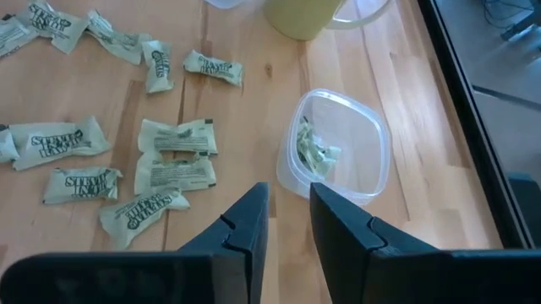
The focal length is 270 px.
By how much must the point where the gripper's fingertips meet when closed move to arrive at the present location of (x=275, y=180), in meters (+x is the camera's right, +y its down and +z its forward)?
(-0.004, 0.008, 0.133)

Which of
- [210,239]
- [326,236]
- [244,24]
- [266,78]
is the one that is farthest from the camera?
[244,24]

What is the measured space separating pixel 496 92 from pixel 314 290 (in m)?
2.673

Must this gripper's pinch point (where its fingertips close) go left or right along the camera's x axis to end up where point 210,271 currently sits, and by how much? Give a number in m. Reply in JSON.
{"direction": "left", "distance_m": 0.018}

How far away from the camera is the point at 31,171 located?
0.597 ft

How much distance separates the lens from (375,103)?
0.326 meters

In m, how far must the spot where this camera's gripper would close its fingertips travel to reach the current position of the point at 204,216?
0.120

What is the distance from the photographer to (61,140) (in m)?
0.192

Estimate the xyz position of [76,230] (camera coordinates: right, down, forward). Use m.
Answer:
(-0.125, 0.053, 0.177)

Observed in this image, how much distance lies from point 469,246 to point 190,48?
0.349m

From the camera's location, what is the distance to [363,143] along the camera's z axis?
25.3 cm

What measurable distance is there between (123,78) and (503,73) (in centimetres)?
300.6

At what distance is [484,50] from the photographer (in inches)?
93.07

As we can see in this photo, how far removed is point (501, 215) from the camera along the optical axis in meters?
0.311

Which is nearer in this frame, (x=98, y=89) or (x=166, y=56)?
(x=98, y=89)

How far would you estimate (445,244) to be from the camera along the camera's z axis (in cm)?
27.6

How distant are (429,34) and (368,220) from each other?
18.62 inches

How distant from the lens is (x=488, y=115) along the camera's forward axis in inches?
78.03

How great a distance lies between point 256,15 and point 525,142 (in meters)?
2.517

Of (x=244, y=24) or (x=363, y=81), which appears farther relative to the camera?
(x=363, y=81)

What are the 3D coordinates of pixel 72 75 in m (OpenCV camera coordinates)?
(-0.156, -0.059, 0.217)

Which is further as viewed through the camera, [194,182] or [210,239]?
[194,182]

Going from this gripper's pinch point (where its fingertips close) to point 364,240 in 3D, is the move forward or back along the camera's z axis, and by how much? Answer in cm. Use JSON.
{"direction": "back", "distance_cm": 4.4}

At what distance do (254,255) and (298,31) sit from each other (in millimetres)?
301

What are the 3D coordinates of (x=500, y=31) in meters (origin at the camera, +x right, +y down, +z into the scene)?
(2.226, -1.136, 2.618)

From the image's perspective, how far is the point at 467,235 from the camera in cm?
29.2

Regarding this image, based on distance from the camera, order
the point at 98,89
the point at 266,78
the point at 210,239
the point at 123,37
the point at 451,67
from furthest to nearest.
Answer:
1. the point at 451,67
2. the point at 266,78
3. the point at 123,37
4. the point at 98,89
5. the point at 210,239
